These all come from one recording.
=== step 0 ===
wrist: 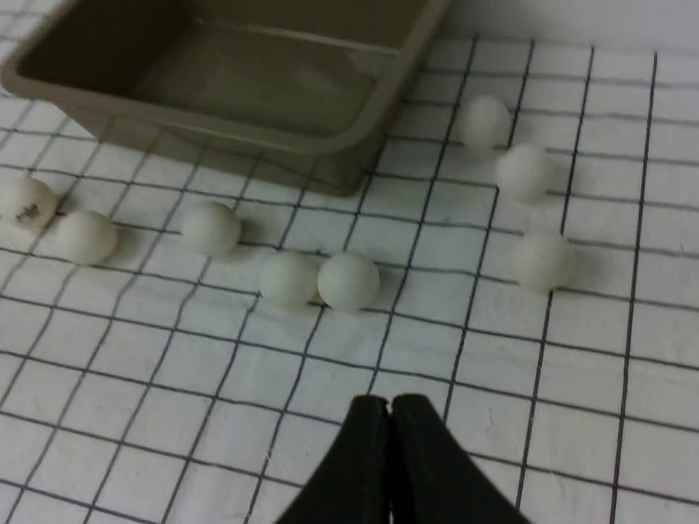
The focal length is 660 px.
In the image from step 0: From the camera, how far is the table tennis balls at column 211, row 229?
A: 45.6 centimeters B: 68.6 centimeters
A
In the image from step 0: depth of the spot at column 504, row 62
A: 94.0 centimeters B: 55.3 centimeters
B
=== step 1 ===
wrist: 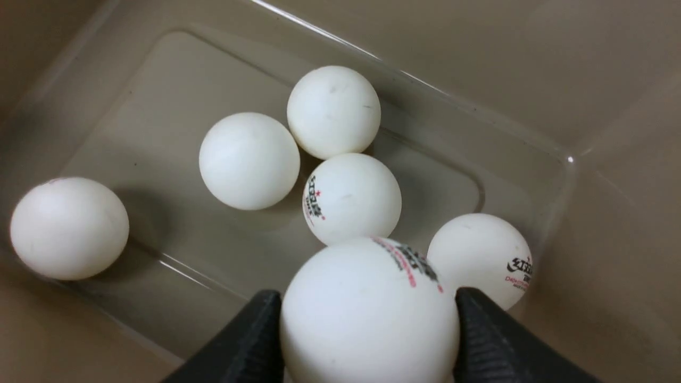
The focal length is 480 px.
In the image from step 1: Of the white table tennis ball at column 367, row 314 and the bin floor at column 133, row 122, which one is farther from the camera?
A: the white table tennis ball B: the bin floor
B
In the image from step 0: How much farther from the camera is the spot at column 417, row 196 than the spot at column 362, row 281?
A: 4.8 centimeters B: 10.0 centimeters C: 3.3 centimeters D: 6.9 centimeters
D
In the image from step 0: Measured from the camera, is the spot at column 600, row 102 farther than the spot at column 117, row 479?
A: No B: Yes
B
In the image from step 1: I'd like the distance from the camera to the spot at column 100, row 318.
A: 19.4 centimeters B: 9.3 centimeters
A
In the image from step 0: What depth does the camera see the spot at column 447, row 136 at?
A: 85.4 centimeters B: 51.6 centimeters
B
